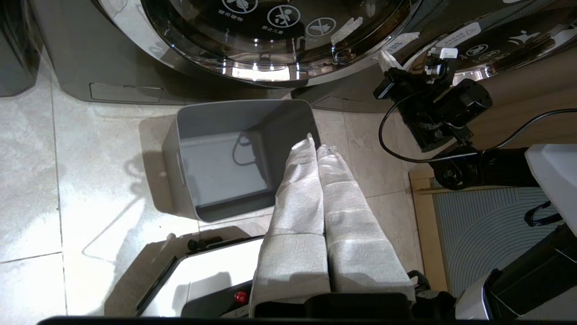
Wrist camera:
the spot at pixel <265, 125> / the spot at pixel <70, 28> distance (m)	0.586
the spot at pixel <170, 96> / the spot at pixel <165, 290> distance (m)	0.526
the spot at pixel <83, 225> / the spot at pixel <203, 203> distance (m)	0.312
the spot at pixel <203, 203> observed depth (m)	0.916
the spot at pixel <165, 290> behind the spot at pixel <70, 28> (depth) (m)	0.127
proximity winner the spot at pixel <265, 125> vs the spot at pixel <180, 190>	spot at pixel <180, 190>
distance camera to the spot at pixel <170, 96> (m)	0.851
